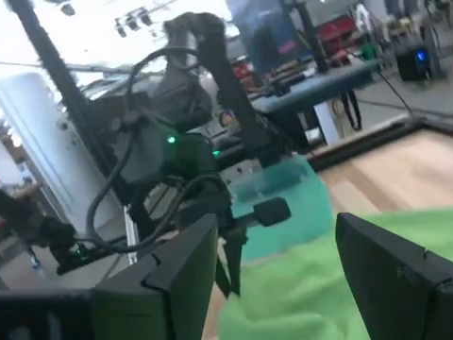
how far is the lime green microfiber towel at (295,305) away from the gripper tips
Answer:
11.5 inches.
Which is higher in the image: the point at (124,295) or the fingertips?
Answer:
The fingertips.
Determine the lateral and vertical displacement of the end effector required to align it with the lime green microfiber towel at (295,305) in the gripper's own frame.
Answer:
Right 1.9 inches and down 8.6 inches.
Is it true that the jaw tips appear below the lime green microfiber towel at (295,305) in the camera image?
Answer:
No.
